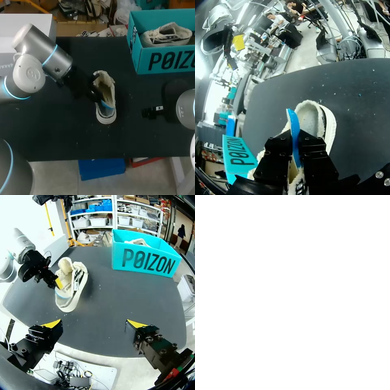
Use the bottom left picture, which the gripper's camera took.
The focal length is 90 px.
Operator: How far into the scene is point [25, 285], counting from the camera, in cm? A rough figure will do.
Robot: Around 43 cm.
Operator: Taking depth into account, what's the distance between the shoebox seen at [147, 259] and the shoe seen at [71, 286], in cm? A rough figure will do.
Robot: Close to 37 cm.
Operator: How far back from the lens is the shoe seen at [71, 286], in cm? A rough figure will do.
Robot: That's 30 cm.
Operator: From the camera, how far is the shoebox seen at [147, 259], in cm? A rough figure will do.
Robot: The shoebox seen at [147, 259] sits about 35 cm away.
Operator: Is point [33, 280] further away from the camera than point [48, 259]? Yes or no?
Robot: yes
